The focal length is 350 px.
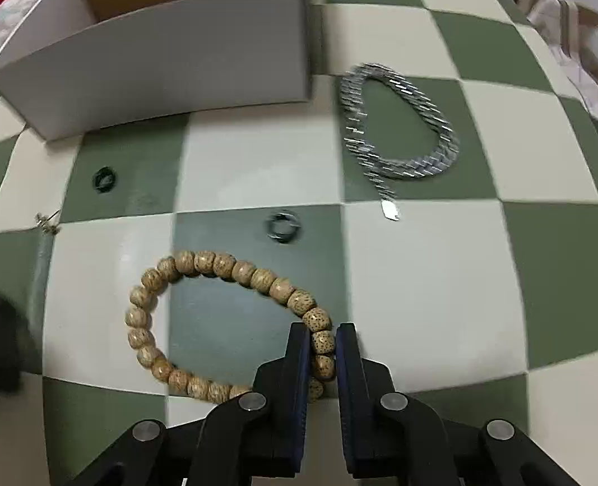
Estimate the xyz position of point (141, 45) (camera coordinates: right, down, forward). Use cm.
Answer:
(-7.4, -9.1, 12.9)

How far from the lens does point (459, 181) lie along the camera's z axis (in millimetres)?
149

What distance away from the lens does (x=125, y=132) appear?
0.173 m

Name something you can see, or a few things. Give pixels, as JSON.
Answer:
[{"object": "tan wooden bead bracelet", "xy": [190, 269]}, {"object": "silver chain-link necklace", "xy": [401, 129]}, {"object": "small dark ring", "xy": [284, 227]}]

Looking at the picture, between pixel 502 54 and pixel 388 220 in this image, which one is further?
pixel 502 54

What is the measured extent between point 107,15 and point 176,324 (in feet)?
0.833

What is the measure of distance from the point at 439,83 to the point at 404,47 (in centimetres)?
3.5

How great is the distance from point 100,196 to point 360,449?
0.167m

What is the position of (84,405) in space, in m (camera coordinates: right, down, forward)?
(-0.101, 0.074, 0.124)

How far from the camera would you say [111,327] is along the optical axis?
13.6 cm

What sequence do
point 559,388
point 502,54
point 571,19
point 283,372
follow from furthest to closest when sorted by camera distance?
point 571,19
point 502,54
point 559,388
point 283,372

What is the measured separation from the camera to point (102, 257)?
0.148 metres

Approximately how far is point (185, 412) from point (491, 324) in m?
0.132

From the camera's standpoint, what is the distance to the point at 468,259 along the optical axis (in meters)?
0.136

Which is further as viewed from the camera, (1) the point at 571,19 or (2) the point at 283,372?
(1) the point at 571,19

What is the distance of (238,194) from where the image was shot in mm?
153

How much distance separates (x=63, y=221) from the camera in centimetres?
15.7

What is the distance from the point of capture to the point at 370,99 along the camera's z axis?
16.8 centimetres
